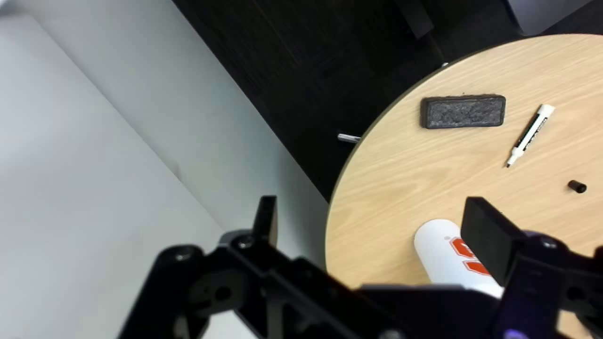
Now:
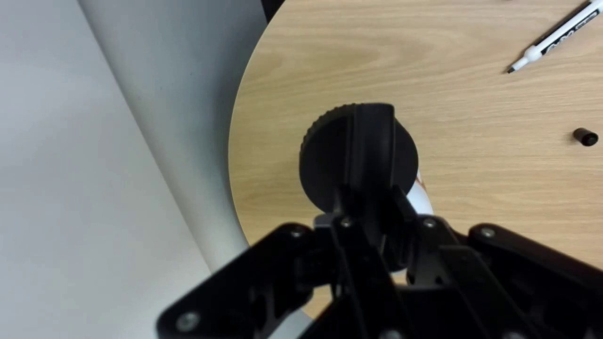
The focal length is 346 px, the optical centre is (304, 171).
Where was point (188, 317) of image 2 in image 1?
on the gripper
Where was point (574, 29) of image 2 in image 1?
[537, 131]
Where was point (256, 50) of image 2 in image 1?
[332, 210]
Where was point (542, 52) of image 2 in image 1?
[523, 149]
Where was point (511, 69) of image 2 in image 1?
[508, 165]
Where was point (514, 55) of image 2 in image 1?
[505, 154]
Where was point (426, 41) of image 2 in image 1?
[444, 167]
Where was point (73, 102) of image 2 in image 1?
hidden
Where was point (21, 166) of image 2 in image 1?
out of view
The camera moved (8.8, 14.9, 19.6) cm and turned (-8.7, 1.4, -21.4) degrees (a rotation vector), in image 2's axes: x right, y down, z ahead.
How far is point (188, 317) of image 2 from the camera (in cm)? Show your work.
Match in image 1: it moves with the camera, so can't triangulate
Depth ≈ 8.3 cm
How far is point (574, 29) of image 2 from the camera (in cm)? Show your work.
Match in image 1: (537, 131)
Lens distortion: small
Corrected for the turn = (537, 131) rotated by (8.7, -1.4, 21.4) degrees = (535, 166)
Shift in y = 166 - 29 = 137 px
Pixels from centre = 166 - 171 = -5 px
Depth = (focal length * move down - pixels from centre * move ahead) / shift = (346 * 14.9 - (-5) * 19.6) / 137 = (5155.4 - (-98)) / 137 = 5253.4 / 137 = 38.3 cm
